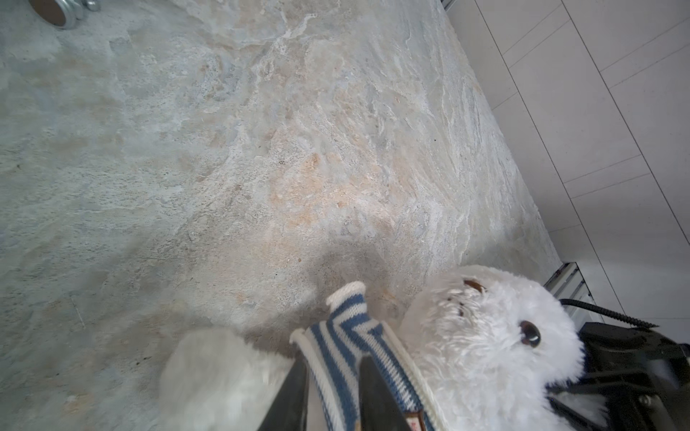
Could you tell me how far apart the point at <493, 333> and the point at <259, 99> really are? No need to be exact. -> Straight line: 31 centimetres.
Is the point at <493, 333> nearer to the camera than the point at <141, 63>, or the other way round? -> That would be the point at <493, 333>.
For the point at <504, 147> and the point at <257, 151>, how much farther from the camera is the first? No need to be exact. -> The point at <504, 147> sits 31 centimetres further back.
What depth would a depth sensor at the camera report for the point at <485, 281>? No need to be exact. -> The point at <485, 281> sits about 17 centimetres away.
